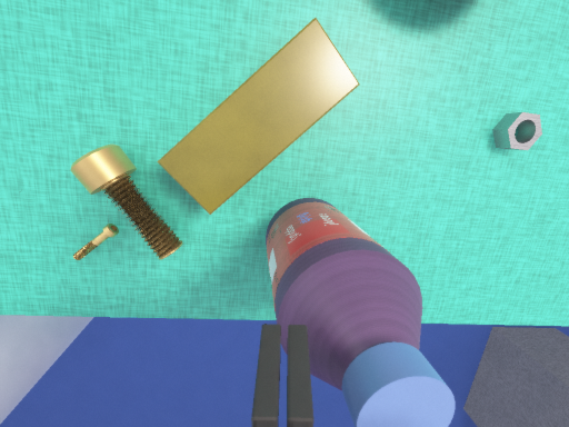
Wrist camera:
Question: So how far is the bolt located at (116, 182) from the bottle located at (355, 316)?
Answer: Close to 16.0 cm.

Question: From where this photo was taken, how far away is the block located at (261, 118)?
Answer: It's roughly 14.9 cm from the lens.

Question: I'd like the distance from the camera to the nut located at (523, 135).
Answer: 21.0 cm.

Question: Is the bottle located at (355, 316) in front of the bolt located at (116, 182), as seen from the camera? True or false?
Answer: true

